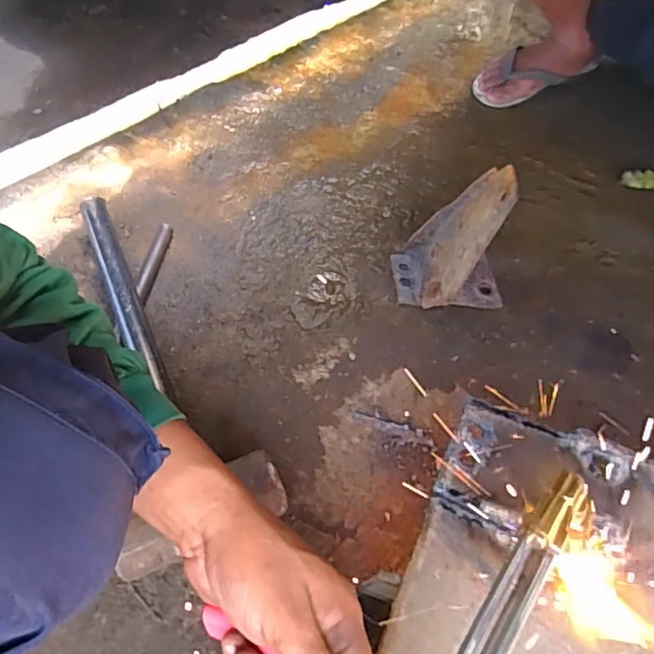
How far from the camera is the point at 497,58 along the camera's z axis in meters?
1.034

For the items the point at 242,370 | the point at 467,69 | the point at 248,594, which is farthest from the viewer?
the point at 467,69

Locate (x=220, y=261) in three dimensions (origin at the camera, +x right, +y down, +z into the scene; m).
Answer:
(-0.148, -0.092, 0.736)

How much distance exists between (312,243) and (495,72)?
0.506m

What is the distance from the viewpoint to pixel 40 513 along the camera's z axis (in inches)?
7.93

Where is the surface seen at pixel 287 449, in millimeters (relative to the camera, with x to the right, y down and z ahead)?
(-47, 126, 612)

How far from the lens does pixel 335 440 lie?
62.6 cm

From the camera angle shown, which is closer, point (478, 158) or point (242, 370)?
point (242, 370)

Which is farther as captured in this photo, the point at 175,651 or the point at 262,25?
the point at 262,25

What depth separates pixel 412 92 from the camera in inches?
38.93

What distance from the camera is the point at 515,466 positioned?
480 mm

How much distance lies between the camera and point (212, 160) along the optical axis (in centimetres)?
83.7

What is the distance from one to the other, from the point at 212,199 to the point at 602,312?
0.543 metres

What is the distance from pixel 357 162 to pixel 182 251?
0.318 metres

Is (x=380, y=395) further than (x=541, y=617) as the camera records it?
Yes

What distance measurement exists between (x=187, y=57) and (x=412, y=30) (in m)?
0.459

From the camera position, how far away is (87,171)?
80.8cm

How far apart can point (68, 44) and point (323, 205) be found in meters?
0.676

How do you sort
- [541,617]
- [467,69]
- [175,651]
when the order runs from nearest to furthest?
[541,617] < [175,651] < [467,69]

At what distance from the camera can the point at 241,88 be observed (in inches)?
37.11

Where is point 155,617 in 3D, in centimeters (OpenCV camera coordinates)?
(-16.0, 26.1, 52.4)

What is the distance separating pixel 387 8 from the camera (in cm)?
112.6

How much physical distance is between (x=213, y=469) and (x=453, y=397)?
385 mm
